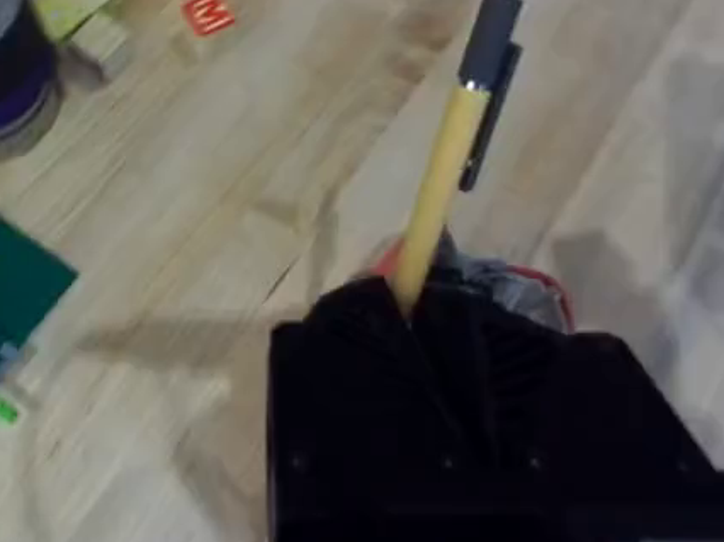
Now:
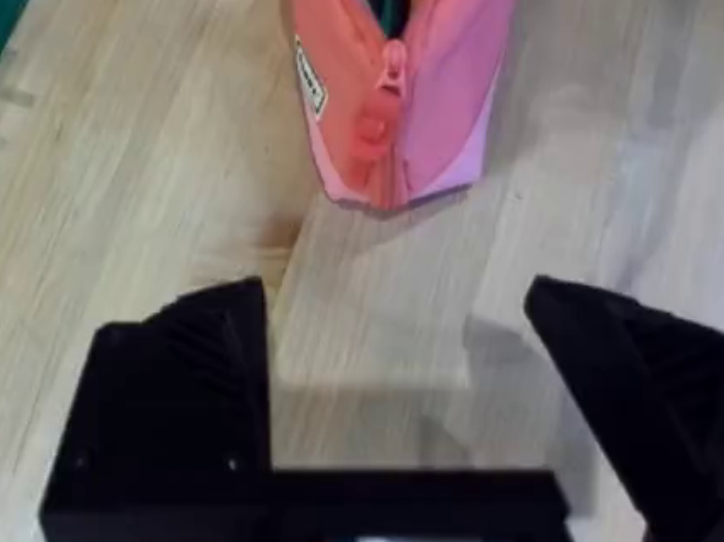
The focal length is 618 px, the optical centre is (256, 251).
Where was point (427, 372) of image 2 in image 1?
out of view
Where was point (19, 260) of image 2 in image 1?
out of view
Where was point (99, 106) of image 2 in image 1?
[97, 431]
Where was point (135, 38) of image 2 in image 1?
[145, 372]
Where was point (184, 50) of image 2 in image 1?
[185, 399]
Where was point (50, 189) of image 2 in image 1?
[32, 504]
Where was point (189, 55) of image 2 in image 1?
[188, 405]
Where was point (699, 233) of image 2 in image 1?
out of view
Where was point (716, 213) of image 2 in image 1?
out of view
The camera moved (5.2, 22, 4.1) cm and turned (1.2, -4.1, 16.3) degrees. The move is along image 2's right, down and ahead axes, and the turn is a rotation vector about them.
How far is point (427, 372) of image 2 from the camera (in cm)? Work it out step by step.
Match in image 1: out of view, so can't triangulate
Depth by eye ≈ 28.8 cm
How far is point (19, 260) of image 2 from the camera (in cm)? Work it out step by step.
Match in image 1: out of view, so can't triangulate
Depth by eye ≈ 32.4 cm
